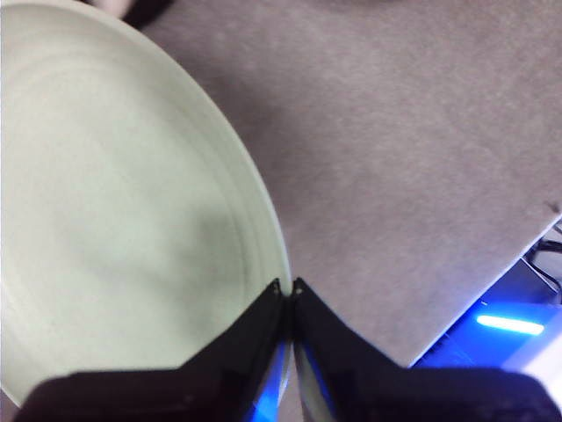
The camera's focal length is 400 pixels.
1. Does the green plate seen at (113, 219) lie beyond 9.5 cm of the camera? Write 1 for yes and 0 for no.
1
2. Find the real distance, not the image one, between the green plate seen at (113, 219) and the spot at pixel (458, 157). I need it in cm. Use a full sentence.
The estimated distance from the spot at pixel (458, 157) to the green plate seen at (113, 219) is 21.9 cm.
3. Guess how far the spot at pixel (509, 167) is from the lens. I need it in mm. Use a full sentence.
The distance between the lens and the spot at pixel (509, 167) is 266 mm.
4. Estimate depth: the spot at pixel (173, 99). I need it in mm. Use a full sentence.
Measured from the camera, the spot at pixel (173, 99) is 136 mm away.
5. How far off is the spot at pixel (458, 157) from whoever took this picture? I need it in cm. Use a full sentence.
The estimated depth of the spot at pixel (458, 157) from the camera is 27.1 cm.
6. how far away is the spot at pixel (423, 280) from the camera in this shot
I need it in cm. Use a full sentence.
The spot at pixel (423, 280) has a depth from the camera of 26.3 cm.
